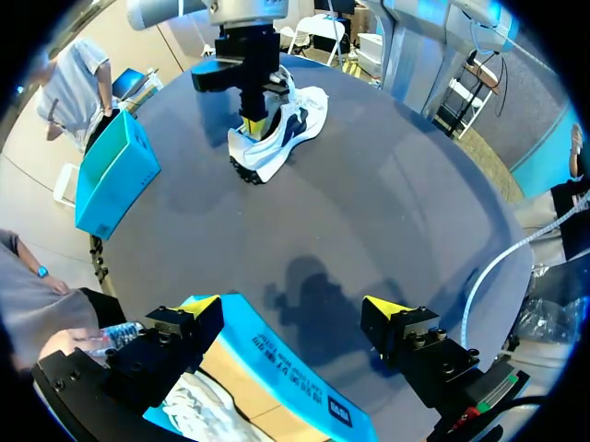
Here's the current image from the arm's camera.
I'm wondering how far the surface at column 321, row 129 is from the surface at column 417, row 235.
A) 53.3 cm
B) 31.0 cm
B)
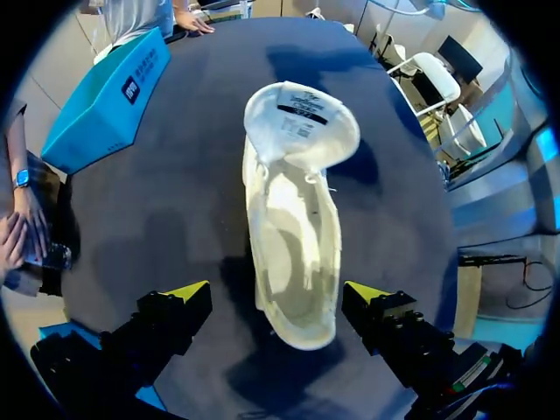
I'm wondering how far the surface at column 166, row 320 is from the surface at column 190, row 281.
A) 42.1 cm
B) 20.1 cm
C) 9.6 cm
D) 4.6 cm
B)
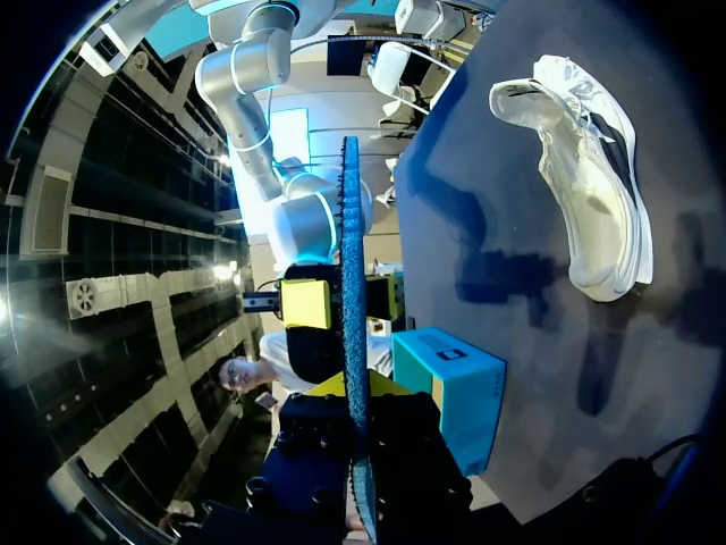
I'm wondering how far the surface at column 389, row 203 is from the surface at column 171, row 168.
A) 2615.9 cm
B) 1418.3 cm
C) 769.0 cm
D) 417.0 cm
D)
